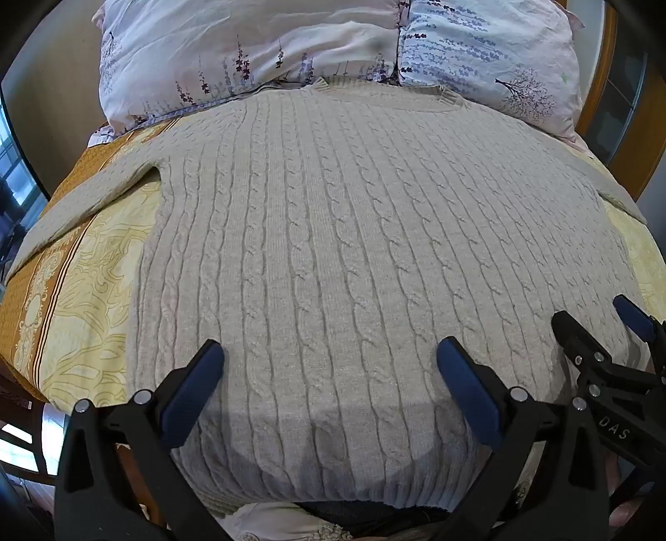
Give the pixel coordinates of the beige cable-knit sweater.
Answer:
[333, 233]

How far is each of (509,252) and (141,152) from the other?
39.0 cm

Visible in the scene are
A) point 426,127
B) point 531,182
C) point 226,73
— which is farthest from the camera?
point 226,73

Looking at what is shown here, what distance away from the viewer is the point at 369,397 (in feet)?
0.32

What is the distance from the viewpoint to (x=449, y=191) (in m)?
0.17

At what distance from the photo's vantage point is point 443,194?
16.5 cm

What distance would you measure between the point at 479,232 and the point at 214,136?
0.26m

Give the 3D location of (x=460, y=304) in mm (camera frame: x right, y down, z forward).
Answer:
(66, 17, 118)

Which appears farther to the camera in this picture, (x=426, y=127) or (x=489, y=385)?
(x=426, y=127)

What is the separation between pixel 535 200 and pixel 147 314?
304mm

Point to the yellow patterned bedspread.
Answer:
[92,300]

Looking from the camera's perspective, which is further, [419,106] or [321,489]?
[419,106]

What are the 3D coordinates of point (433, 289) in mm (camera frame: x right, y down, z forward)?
(52, 9, 123)

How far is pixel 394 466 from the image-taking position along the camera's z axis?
0.08 metres

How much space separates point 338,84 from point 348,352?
0.36m

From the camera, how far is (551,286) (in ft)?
0.40

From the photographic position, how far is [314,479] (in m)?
0.08

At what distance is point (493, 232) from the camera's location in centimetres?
14.6

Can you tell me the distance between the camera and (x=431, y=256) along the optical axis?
134 mm
